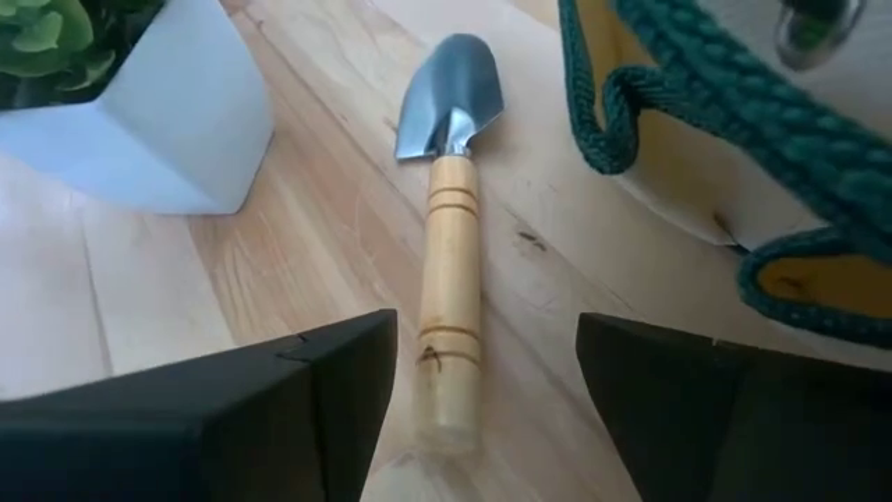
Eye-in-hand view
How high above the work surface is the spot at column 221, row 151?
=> 2.3 centimeters
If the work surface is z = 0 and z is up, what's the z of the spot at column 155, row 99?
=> 5.7 centimeters
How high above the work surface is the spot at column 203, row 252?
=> 0.0 centimeters
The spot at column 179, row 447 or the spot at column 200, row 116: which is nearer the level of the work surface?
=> the spot at column 200, row 116
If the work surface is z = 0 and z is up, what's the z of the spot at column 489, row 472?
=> 0.0 centimeters
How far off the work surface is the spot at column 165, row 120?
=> 5.0 centimeters
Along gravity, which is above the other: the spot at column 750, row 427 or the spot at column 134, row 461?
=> the spot at column 134, row 461
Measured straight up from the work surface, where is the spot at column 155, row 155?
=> 4.5 centimeters
